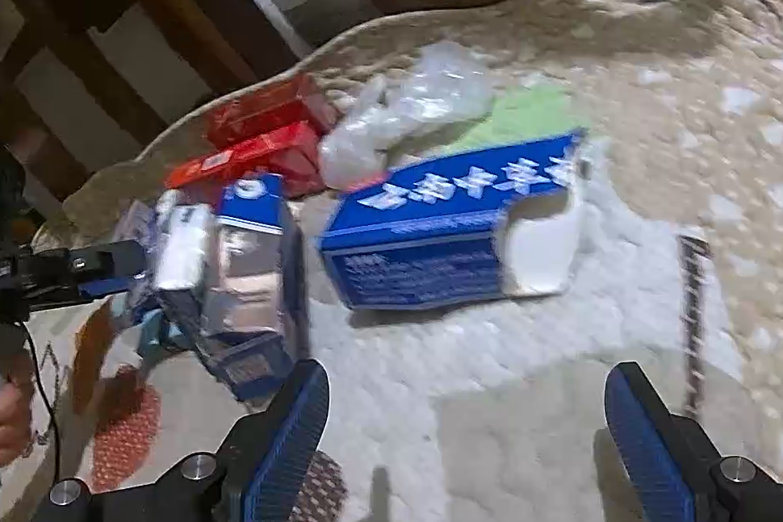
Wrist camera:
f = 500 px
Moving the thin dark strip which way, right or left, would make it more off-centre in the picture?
right
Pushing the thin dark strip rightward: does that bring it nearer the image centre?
no
